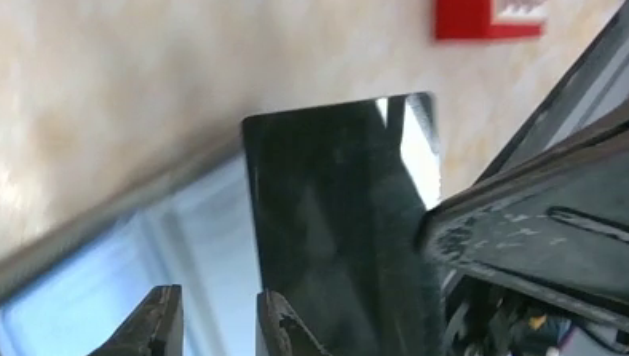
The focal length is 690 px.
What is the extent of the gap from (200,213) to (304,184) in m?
0.073

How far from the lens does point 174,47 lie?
25.7 cm

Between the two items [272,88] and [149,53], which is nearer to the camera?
[149,53]

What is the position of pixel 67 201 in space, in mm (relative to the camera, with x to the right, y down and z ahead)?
(-84, 8, 226)

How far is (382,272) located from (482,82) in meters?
0.256

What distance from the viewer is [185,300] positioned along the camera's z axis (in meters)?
0.252

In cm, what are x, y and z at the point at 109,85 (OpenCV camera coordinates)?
(-7.2, -3.2, 23.6)

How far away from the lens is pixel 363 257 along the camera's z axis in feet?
0.658

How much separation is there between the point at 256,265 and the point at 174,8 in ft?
0.344

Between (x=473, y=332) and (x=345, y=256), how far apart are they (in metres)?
0.252

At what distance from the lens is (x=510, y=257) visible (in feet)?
0.655

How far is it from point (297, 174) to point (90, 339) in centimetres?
9.0

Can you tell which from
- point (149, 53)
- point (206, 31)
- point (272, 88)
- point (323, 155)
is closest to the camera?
point (323, 155)

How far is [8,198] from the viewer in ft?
0.688

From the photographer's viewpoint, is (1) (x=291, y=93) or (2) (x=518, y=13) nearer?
(1) (x=291, y=93)

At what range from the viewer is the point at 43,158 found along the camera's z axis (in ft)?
0.716

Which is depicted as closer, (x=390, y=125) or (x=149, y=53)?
(x=390, y=125)

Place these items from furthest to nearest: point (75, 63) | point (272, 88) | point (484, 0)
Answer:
point (484, 0) → point (272, 88) → point (75, 63)

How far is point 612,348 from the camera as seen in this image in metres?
0.610

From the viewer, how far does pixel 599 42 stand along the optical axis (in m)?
0.572

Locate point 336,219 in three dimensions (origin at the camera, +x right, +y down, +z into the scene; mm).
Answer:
(5, 12, 197)

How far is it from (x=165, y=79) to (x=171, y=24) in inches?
0.80

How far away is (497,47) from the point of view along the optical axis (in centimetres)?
44.1
